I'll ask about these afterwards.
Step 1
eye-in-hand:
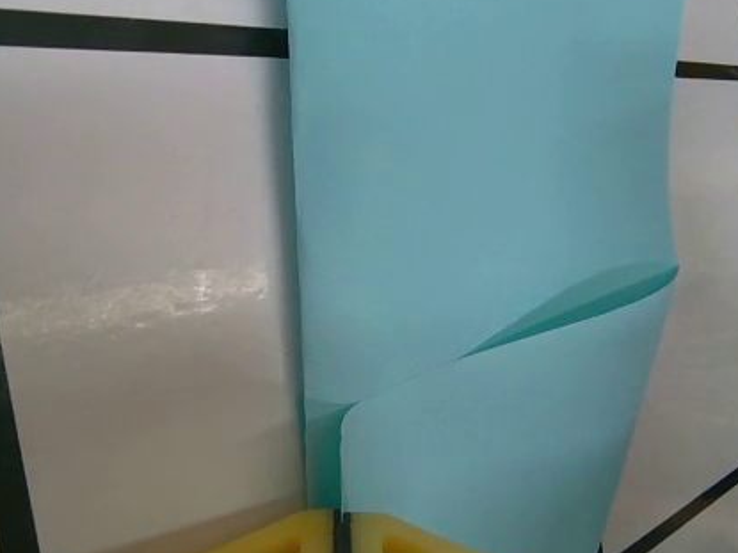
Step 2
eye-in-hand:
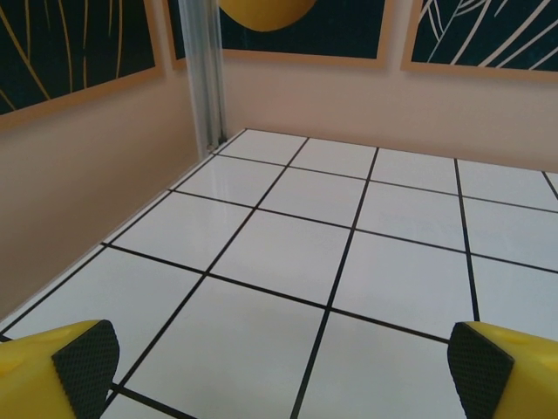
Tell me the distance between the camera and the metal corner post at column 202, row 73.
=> 47.4 centimetres.
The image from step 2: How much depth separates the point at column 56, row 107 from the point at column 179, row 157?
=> 18.7 centimetres.
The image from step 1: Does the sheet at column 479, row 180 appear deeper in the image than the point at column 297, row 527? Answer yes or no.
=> Yes.
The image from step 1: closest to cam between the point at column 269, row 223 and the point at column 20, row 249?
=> The point at column 20, row 249.
